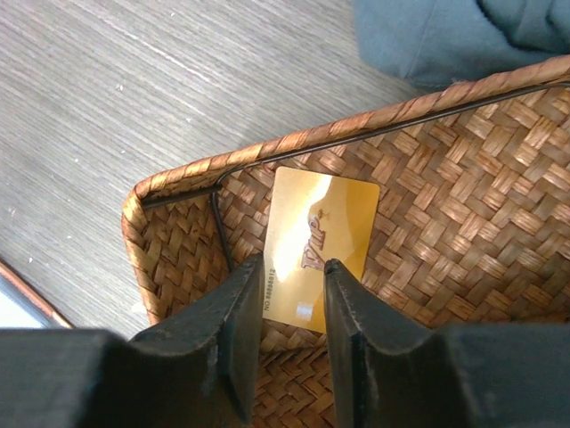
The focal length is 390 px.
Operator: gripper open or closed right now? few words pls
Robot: Open, gap between fingers
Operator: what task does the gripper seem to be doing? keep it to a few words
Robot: Picking up or placing a gold card
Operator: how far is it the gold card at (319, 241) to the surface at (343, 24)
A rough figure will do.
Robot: 108mm
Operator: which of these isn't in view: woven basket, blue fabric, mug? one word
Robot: Mug
